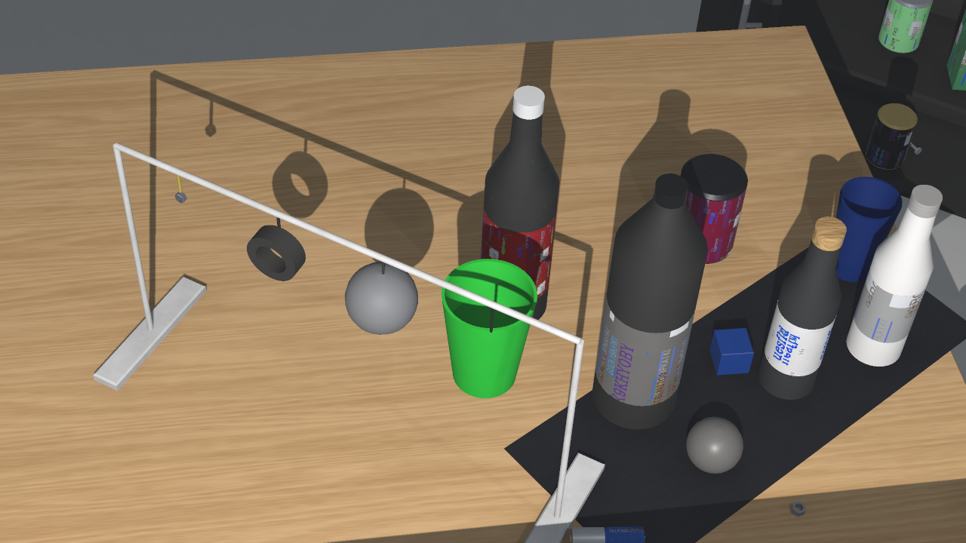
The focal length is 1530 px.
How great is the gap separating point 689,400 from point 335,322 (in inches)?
15.37

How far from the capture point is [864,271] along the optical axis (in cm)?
172.4

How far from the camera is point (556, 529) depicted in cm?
148.4

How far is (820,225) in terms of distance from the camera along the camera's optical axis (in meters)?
1.469

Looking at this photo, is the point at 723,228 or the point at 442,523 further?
the point at 723,228

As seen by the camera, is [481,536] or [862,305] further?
[862,305]

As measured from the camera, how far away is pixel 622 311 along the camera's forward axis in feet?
4.810

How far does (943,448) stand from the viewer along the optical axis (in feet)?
5.194

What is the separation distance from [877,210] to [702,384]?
293 mm

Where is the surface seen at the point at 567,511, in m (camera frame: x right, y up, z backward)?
(0.083, -0.235, -1.498)

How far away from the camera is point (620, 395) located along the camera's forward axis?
1.550 metres

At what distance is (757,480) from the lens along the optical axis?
154.7 centimetres

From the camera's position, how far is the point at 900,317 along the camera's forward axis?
1.593m

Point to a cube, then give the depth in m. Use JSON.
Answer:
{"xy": [731, 351], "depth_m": 1.614}

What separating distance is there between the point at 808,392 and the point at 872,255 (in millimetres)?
188

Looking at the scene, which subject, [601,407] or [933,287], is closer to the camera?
[601,407]

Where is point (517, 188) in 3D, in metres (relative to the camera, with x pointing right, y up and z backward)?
(0.034, 0.082, -1.526)

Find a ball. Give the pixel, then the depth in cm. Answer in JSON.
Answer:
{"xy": [715, 445], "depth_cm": 151.1}

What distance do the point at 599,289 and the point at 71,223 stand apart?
1.993 feet
